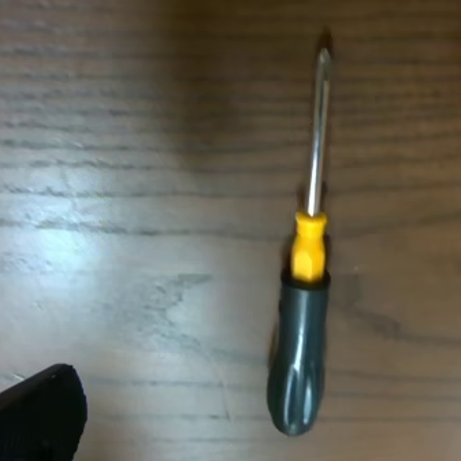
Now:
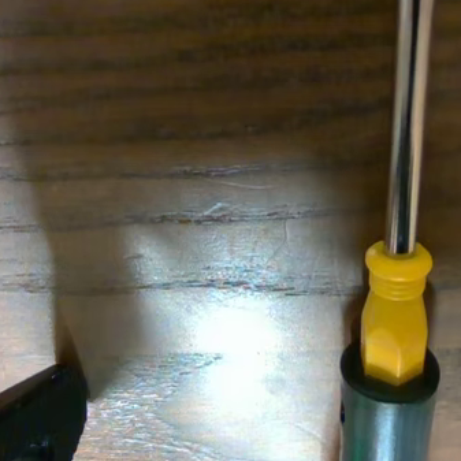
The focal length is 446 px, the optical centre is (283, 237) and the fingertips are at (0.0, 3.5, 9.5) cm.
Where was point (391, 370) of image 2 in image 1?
[306, 274]
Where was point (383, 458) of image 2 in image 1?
[300, 324]
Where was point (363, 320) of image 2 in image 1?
[292, 250]
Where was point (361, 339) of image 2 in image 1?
[291, 260]
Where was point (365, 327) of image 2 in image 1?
[293, 252]
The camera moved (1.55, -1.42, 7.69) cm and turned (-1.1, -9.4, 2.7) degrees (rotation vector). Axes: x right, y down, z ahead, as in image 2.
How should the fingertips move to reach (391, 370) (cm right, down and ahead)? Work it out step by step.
Match in image 1: (306, 274)
Lens distortion: small
Corrected for the turn = (306, 274) rotated by (1.1, 9.4, -2.7) degrees = (382, 263)
Shift in y = 263 - 370 = -107 px
Pixels from centre = 263 - 237 = 26 px
Depth = (focal length * move down - pixels from centre * move ahead) / shift = (446 * (-1.42) - 26 * 7.69) / (-107) = (-633.32 - 199.94) / (-107) = -833.26 / (-107) = 7.8 cm
Right of the camera = (x - centre x) * depth / focal length = (391 - 283) * 7.8 / 446 = 1.9 cm
Down from the camera = (y - centre y) * depth / focal length = (370 - 237) * 7.8 / 446 = 2.3 cm
From the fingertips = (right, down, depth) - fingertips = (1.9, 2.3, 7.8) - (0.0, 3.5, 9.5) = (1.9, -1.2, -1.7) cm
Between the fingers? maybe
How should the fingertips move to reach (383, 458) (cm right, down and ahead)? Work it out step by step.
Match in image 1: (300, 324)
Lens distortion: small
Corrected for the turn = (300, 324) rotated by (1.1, 9.4, -2.7) degrees = (378, 314)
Shift in y = 314 - 458 = -144 px
Pixels from centre = 314 - 237 = 77 px
Depth = (focal length * move down - pixels from centre * move ahead) / shift = (446 * (-1.42) - 77 * 7.69) / (-144) = (-633.32 - 592.13) / (-144) = -1225.45 / (-144) = 8.5 cm
Right of the camera = (x - centre x) * depth / focal length = (383 - 283) * 8.5 / 446 = 1.9 cm
Down from the camera = (y - centre y) * depth / focal length = (458 - 237) * 8.5 / 446 = 4.2 cm
From the fingertips = (right, down, depth) - fingertips = (1.9, 4.2, 8.5) - (0.0, 3.5, 9.5) = (1.9, 0.7, -1.0) cm
Between the fingers? yes
